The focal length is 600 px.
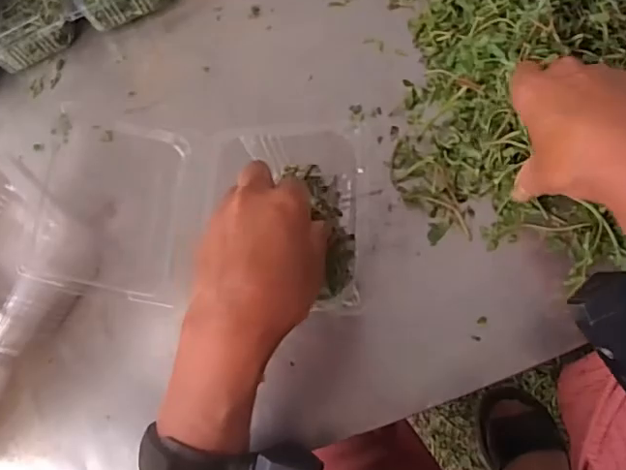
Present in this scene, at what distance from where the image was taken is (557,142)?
289mm

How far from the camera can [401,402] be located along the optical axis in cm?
37.3

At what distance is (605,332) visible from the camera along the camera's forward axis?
0.264 metres

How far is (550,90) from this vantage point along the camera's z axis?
305mm

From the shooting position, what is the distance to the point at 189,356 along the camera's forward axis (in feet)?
1.039

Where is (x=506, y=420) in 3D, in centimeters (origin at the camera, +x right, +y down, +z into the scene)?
(22.2, 21.9, 64.7)

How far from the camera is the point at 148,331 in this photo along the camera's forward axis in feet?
1.443

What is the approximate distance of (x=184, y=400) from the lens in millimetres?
308

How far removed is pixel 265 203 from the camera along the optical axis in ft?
1.124

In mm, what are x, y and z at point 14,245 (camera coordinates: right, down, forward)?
(-250, 12, 453)

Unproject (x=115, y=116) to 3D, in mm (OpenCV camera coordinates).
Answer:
(-178, -104, 508)

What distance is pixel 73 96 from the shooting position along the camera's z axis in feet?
1.748
